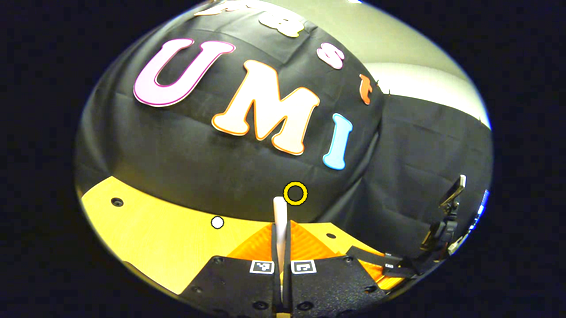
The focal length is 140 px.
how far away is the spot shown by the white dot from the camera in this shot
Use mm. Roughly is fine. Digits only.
407
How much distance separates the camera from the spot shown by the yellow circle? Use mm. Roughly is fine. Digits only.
566
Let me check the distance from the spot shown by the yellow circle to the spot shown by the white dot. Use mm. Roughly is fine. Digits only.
327
